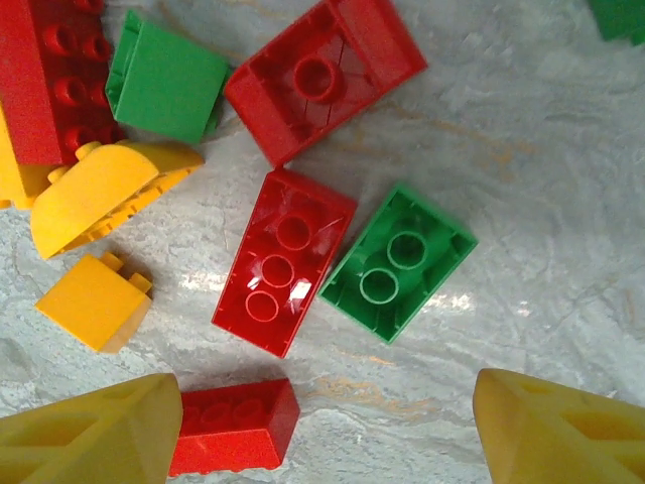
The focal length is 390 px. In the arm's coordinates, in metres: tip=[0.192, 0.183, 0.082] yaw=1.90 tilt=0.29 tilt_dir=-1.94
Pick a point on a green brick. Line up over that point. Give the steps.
Green brick: at (408, 249)
Spot straight below the gripper: (357, 306)
Error right in the image ≈ 0.018 m
Error up in the image ≈ 0.020 m
Image right, in the arm's axes = (cos(yaw), sin(yaw)) = (cos(1.90), sin(1.90)) = (-0.323, 0.946)
Image up, in the arm's axes = (-sin(yaw), cos(yaw)) = (-0.946, -0.323)
Move = error right · image right + error up · image up = 0.018 · (-0.323, 0.946) + 0.020 · (-0.946, -0.323) = (-0.025, 0.011) m
Goal = tip + move = (0.192, 0.183) + (-0.025, 0.011) = (0.167, 0.194) m
Length of the move = √((-0.025)² + 0.011²) = 0.027 m
Lined up already (within 0.02 m)? 0.027 ≥ 0.02, so no
